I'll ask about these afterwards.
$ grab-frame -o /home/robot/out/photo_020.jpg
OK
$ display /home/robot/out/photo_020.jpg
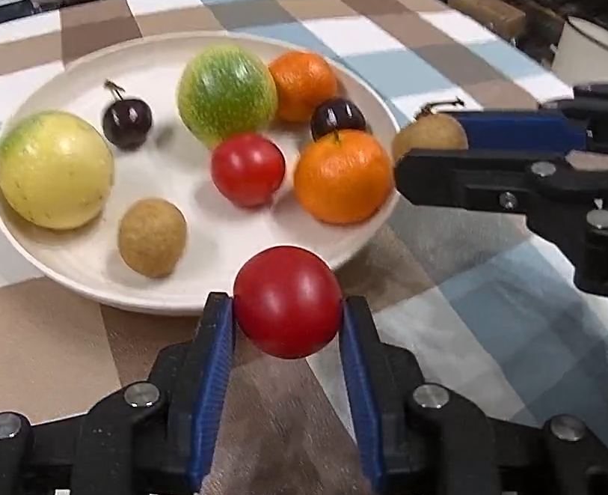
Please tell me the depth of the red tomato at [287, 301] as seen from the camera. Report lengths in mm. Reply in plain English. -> It's 112mm away.
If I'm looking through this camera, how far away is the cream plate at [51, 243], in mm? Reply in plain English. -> Roughly 170mm.
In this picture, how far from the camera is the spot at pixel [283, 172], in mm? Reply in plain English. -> That's 193mm.
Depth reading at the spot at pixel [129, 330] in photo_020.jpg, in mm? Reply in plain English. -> 161mm, roughly.
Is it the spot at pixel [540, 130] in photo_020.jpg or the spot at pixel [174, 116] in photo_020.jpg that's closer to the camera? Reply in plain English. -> the spot at pixel [540, 130] in photo_020.jpg
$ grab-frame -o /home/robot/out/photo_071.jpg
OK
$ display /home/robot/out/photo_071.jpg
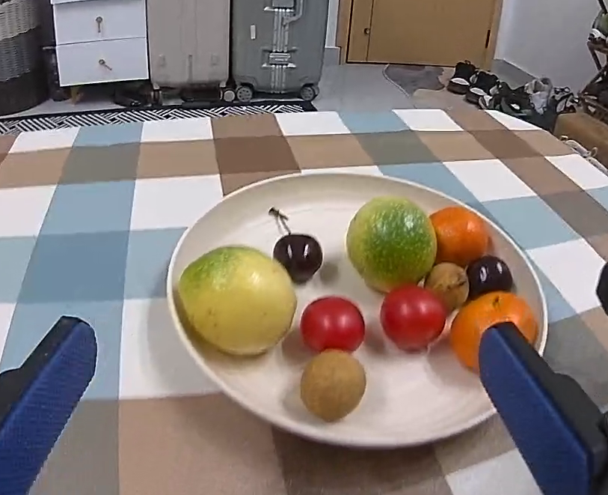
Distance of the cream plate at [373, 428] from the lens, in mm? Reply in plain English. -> I'd say 185mm.
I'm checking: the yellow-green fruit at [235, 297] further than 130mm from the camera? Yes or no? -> yes
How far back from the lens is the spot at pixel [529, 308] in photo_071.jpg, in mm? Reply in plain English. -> That's 201mm.
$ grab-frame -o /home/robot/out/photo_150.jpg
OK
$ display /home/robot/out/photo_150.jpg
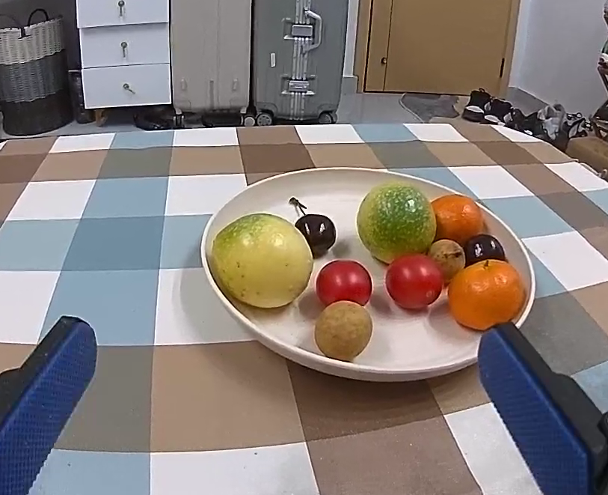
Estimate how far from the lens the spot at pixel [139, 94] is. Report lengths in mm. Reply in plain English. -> It's roughly 1564mm from the lens.
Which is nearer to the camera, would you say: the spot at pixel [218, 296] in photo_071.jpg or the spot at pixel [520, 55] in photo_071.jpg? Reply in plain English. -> The spot at pixel [218, 296] in photo_071.jpg, it seems.
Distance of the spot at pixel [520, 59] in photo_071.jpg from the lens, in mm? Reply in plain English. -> 2114mm.
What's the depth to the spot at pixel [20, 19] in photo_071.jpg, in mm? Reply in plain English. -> Around 1261mm.
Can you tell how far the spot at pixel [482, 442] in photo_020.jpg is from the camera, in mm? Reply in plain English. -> The spot at pixel [482, 442] in photo_020.jpg sits about 70mm away.
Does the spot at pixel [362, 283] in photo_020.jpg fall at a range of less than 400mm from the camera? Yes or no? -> yes
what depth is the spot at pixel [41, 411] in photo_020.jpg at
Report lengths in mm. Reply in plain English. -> It's about 134mm away.
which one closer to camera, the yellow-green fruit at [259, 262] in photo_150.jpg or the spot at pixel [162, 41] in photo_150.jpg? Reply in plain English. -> Looks like the yellow-green fruit at [259, 262] in photo_150.jpg.
